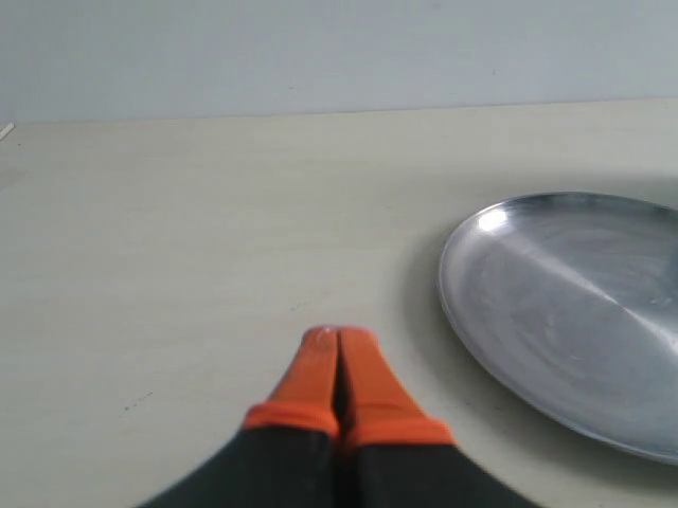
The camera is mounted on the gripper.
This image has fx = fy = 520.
Operator: Which lies at the greater depth: the surface at (70, 29) or the surface at (190, 323)?
Robot: the surface at (70, 29)
Operator: Which lies at the greater depth: the surface at (409, 48) or the surface at (216, 200)?
Robot: the surface at (409, 48)
Operator: Which lies at the greater depth: the surface at (327, 227) or the surface at (412, 443)?
Robot: the surface at (327, 227)
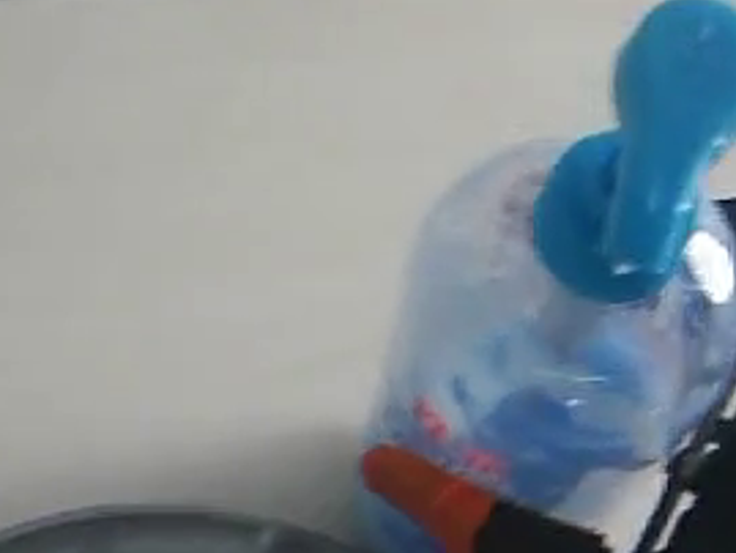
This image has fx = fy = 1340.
Operator: Which lies at the greater depth: the surface at (378, 116) or the surface at (488, 428)?
Robot: the surface at (378, 116)
Operator: Which lies at the greater depth: the surface at (77, 398) or the surface at (614, 390)?
Robot: the surface at (77, 398)
Operator: Which lies at the greater depth: the surface at (491, 130) or the surface at (534, 379)?
Robot: the surface at (491, 130)
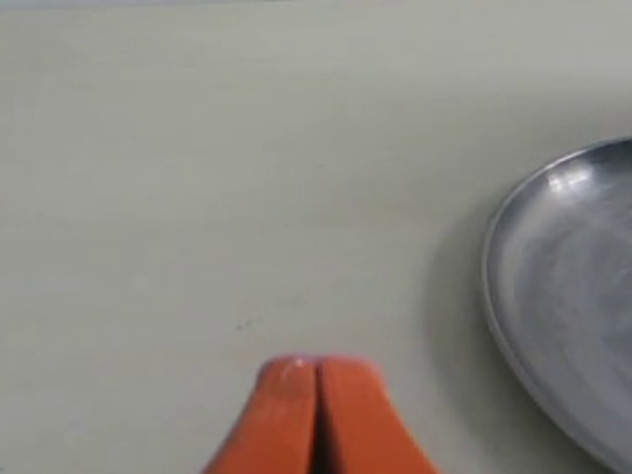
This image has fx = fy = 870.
Operator: Which lies at the greater depth: the surface at (208, 384) or the surface at (397, 41)?
Robot: the surface at (397, 41)
Operator: Which lies at the greater depth: the surface at (602, 296) or the surface at (496, 420)?
Robot: the surface at (602, 296)
Operator: Which lies at the greater depth: the surface at (608, 372) or the surface at (597, 216)?
Robot: the surface at (597, 216)
